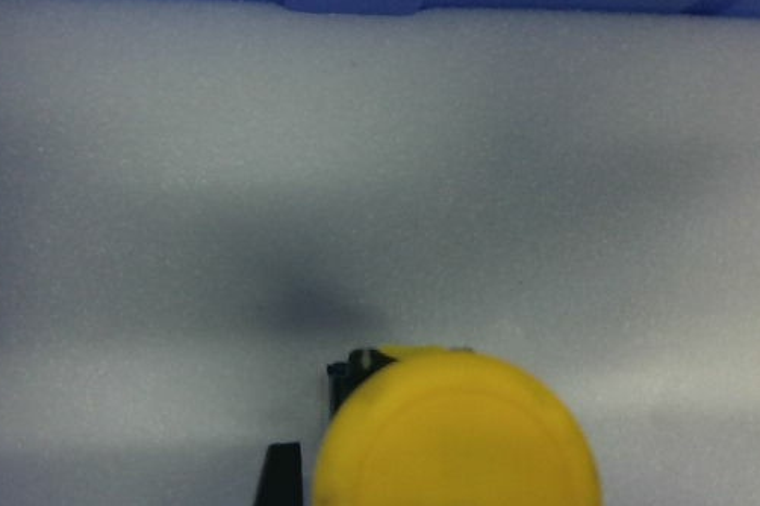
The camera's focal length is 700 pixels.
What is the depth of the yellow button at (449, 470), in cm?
11.3
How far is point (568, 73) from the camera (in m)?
0.203
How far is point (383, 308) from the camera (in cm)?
19.2
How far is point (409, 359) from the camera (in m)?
0.118
